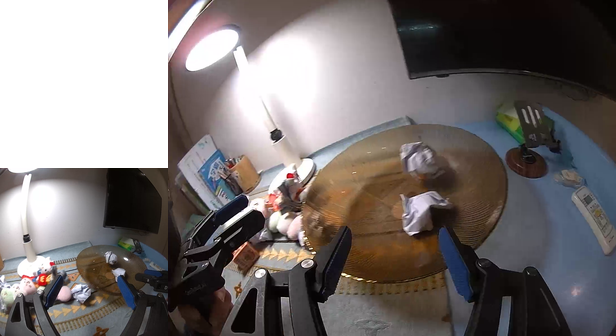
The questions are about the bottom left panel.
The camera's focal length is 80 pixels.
[INFO] distance camera to the white cat plush at [46, 267]: 22.5 cm
[INFO] estimated depth of point [65, 297]: 18.9 cm
[INFO] nearer item, point [72, 251] vs the white desk lamp at [27, 240]: The white desk lamp at [27, 240]
[INFO] depth reading for point [85, 196]: 35.8 cm
[INFO] depth diff point [117, 273] - point [106, 314]: 11.9 cm
[INFO] point [123, 309] depth estimate: 16.6 cm
